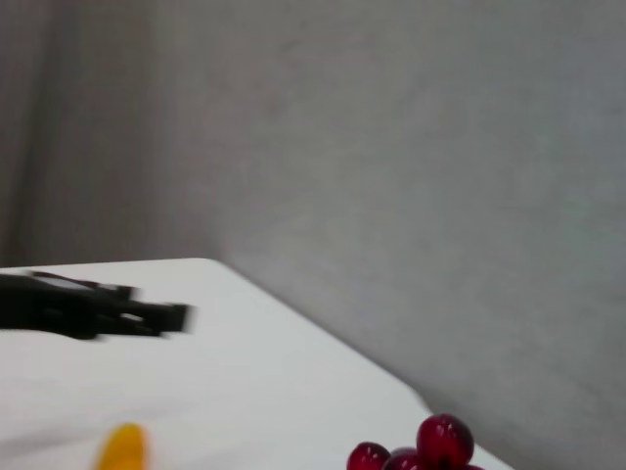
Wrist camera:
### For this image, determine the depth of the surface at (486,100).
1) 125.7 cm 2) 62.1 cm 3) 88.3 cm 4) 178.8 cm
2)

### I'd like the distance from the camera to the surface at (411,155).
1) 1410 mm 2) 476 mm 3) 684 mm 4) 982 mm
3)

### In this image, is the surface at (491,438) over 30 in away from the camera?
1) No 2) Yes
1)

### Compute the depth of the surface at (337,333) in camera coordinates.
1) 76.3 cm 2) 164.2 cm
1)

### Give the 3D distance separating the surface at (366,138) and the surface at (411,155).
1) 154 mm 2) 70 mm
2)

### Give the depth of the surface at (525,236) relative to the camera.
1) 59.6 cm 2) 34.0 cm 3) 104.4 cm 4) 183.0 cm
1)

